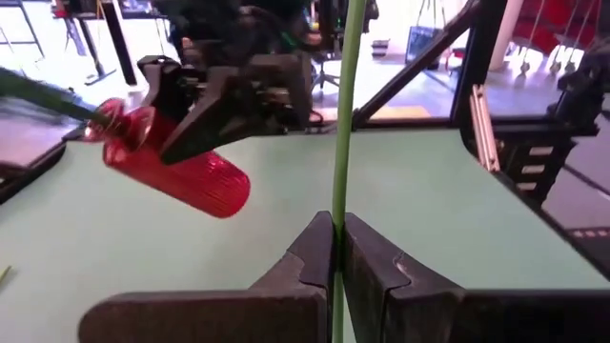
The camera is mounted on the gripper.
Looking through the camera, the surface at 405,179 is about 0.46m away.
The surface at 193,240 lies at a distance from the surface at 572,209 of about 2.17m.
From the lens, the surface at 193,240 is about 0.36m away.
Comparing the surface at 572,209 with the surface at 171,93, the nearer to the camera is the surface at 171,93.
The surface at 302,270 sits 0.07m from the camera.
